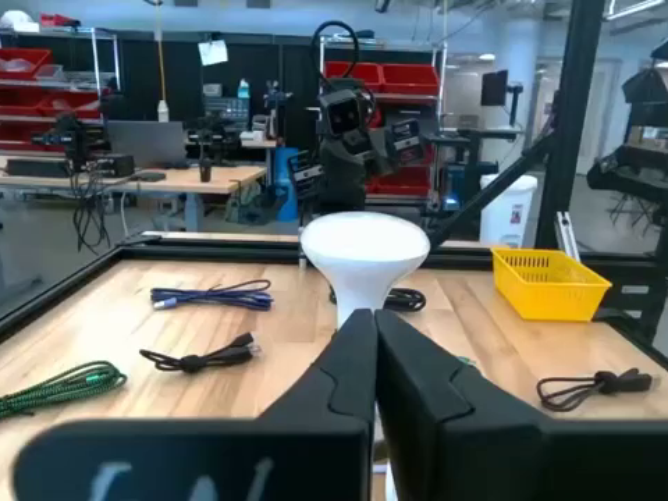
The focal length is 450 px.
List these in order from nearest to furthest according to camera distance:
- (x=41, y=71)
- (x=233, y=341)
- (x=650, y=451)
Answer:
(x=650, y=451) < (x=233, y=341) < (x=41, y=71)

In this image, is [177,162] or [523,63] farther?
[523,63]

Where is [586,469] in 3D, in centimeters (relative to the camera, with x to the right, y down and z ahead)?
(2.1, 1.8, 3.6)

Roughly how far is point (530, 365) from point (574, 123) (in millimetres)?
425

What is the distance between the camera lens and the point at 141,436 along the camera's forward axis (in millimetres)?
35

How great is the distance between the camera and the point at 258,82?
15.058 ft

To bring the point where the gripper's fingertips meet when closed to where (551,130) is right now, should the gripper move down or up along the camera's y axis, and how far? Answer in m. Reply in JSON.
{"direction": "up", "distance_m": 0.212}

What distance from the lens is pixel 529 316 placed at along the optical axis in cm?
58.4

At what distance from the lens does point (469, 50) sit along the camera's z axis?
4610 mm

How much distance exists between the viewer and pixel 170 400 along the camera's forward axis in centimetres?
40.3

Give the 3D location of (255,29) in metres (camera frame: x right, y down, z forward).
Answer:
(-0.813, -2.279, 4.656)

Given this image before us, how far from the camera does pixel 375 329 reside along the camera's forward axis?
0.09 m

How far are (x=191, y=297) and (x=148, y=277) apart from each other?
0.398 feet

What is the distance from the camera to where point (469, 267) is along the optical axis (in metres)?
0.78

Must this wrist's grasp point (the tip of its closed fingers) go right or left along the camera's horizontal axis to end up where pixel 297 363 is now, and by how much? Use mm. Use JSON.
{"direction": "left", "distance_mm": 49}

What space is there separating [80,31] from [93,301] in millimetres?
4809

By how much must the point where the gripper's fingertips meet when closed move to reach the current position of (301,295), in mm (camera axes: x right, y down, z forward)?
(-57, 45, 536)

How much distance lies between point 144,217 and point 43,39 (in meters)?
2.51

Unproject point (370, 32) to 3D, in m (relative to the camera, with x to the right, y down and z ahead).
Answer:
(0.367, -2.165, 4.480)

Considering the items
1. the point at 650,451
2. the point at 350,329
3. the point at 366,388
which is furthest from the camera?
the point at 350,329

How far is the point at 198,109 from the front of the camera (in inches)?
180.72

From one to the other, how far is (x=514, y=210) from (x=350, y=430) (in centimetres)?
367.9

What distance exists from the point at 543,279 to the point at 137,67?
15.837ft

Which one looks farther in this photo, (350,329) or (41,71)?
(41,71)

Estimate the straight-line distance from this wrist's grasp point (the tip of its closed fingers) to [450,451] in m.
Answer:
0.05

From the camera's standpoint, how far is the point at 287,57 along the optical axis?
14.950 feet

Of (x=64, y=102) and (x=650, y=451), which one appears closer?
(x=650, y=451)
